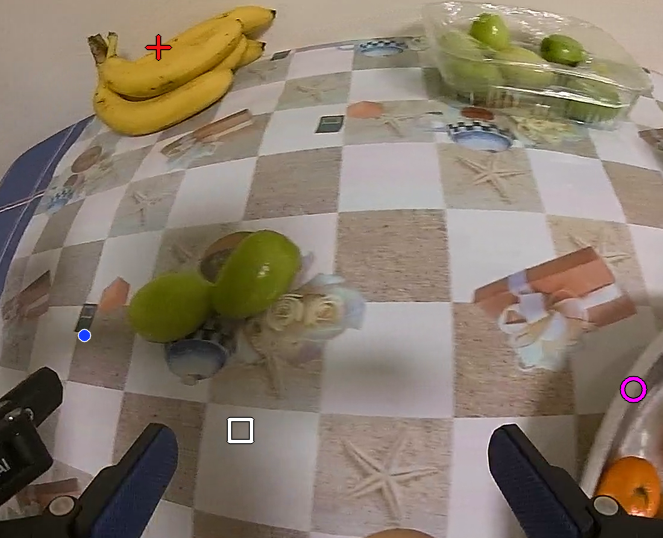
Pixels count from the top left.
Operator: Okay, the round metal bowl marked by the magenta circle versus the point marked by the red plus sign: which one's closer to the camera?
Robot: the round metal bowl marked by the magenta circle
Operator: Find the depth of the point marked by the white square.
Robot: approximately 17.5 centimetres
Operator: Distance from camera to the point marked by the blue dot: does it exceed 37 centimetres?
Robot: no
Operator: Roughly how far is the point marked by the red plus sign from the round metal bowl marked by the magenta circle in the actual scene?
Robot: approximately 48.3 centimetres
